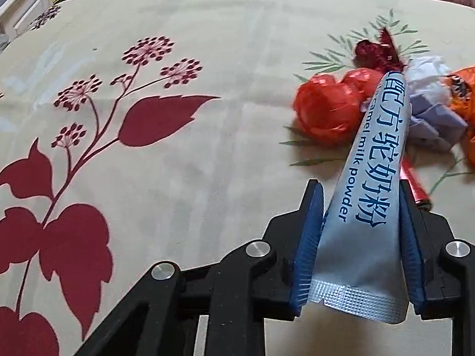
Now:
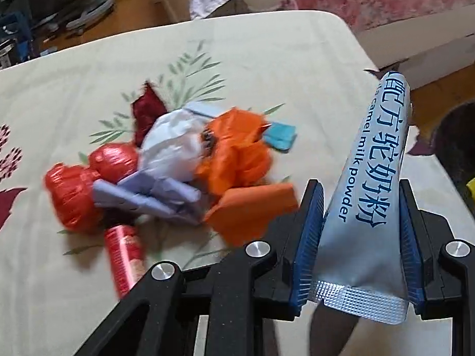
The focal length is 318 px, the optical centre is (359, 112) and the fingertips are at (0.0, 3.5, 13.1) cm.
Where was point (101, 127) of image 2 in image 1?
[314, 58]
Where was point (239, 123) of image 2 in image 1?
out of view
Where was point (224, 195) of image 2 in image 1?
out of view
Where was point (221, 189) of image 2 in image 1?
out of view
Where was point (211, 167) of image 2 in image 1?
[470, 105]
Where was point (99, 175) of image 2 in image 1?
[362, 92]
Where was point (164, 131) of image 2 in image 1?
[431, 68]
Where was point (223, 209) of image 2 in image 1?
out of view
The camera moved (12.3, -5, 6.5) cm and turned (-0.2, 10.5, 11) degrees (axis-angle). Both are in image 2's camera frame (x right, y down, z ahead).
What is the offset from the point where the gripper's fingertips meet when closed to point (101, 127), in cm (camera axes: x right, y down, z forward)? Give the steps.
In image 1: (314, 58)
Lens distortion: too large to triangulate
Depth ≈ 20.9 cm
Right of the camera ≈ -22.5 cm
Down from the camera ≈ 1.3 cm
Offset = (right, down, depth) − fingertips = (-22.5, 1.3, 20.9) − (0.0, 3.5, 13.1) = (-22.5, -2.2, 7.8) cm
Between the fingers? no
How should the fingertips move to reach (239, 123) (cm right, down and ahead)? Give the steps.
In image 1: out of view, so can't triangulate
Depth ≈ 18.9 cm
Right of the camera ≈ -7.5 cm
Down from the camera ≈ 0.7 cm
Offset = (right, down, depth) − fingertips = (-7.5, 0.7, 18.9) − (0.0, 3.5, 13.1) = (-7.5, -2.8, 5.8) cm
Between the fingers? no
